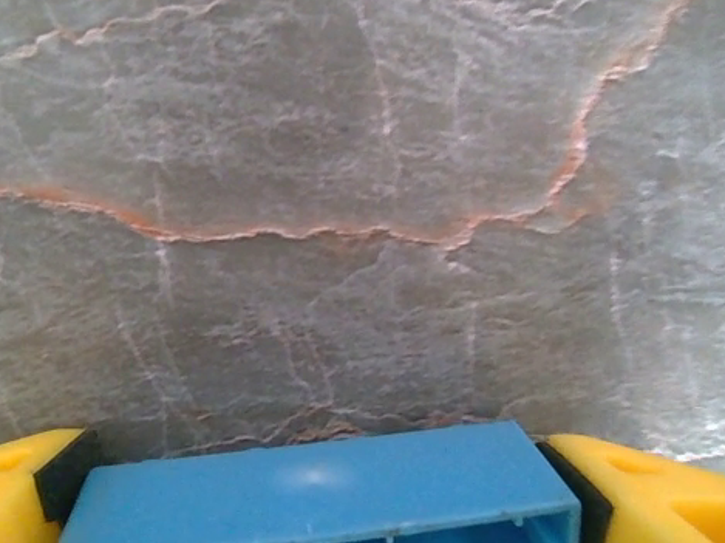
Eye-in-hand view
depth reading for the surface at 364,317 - 0.092 meters.
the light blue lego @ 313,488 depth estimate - 0.079 meters.
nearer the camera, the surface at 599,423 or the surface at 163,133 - The surface at 163,133.
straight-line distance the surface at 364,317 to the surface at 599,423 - 0.044 meters.
